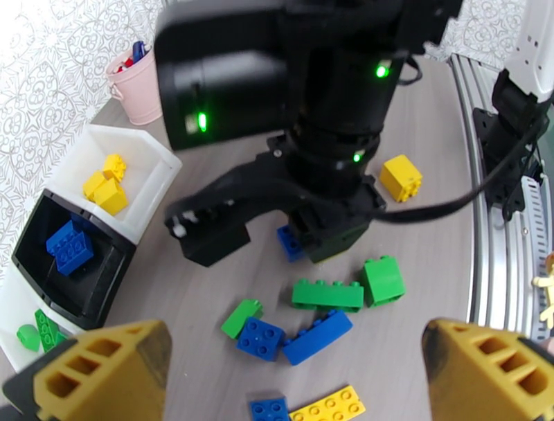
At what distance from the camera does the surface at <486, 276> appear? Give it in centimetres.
26.7 cm
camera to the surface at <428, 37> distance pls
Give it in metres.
0.098 m
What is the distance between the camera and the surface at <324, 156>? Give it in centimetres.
16.5 cm
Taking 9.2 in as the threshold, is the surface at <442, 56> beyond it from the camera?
Yep
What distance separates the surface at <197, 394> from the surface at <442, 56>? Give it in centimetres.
75.7 cm
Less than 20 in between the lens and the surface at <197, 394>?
Yep
